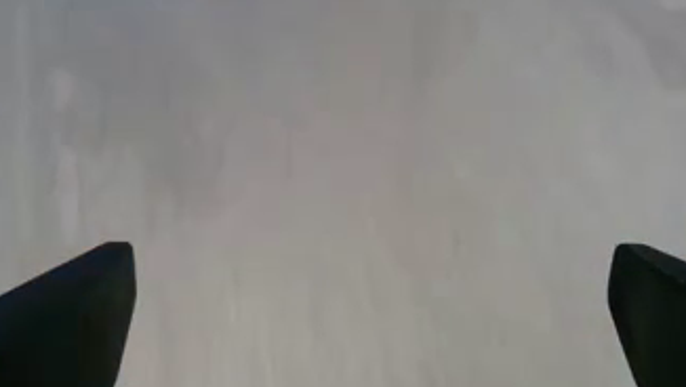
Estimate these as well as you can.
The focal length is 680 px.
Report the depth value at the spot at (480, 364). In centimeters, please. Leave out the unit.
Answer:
24.2
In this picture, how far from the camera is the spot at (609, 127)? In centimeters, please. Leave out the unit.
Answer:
28.7
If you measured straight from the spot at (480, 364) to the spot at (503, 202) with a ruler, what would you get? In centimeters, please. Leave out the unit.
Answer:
6.4
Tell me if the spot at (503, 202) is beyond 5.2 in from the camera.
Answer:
Yes
